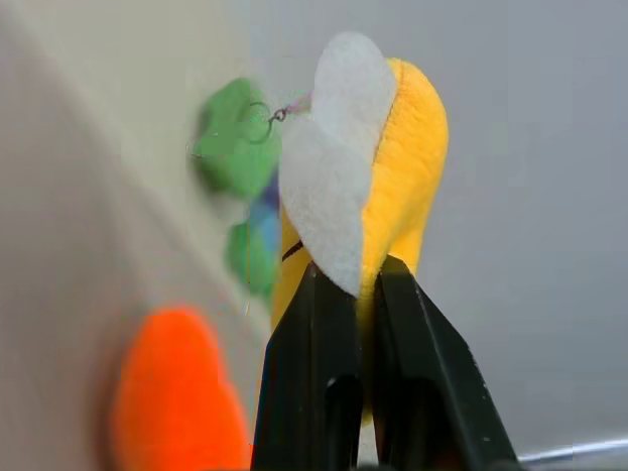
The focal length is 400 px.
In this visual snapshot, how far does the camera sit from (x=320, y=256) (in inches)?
2.81

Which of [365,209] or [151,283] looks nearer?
[365,209]

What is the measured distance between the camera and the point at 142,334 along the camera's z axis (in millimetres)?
184

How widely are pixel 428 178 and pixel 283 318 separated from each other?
0.183 feet

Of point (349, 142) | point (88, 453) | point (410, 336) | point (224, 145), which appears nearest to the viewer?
point (410, 336)

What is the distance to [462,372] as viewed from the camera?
0.203 feet

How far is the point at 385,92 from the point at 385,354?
0.063 m

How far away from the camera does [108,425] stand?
15.8 centimetres

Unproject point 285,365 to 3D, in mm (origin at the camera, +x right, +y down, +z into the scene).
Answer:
(-4, 21, 62)

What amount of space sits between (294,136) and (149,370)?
13.8cm

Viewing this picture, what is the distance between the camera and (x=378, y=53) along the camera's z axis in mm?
98

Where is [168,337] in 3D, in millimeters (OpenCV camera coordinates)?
(-68, 48, 184)

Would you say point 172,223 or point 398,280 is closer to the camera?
point 398,280

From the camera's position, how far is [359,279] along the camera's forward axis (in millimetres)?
72

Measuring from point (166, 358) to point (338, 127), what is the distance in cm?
14.0

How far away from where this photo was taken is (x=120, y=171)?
0.683 ft

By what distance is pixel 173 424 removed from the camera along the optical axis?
0.167m

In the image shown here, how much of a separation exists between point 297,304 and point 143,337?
0.456 ft

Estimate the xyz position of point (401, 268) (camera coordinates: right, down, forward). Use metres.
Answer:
(0.018, 0.007, 0.081)

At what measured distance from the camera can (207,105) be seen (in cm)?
33.0

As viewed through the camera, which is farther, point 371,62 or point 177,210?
point 177,210

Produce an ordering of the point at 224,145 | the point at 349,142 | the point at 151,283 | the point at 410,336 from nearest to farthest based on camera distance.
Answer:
the point at 410,336 < the point at 349,142 < the point at 151,283 < the point at 224,145

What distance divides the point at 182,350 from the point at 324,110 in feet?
0.473
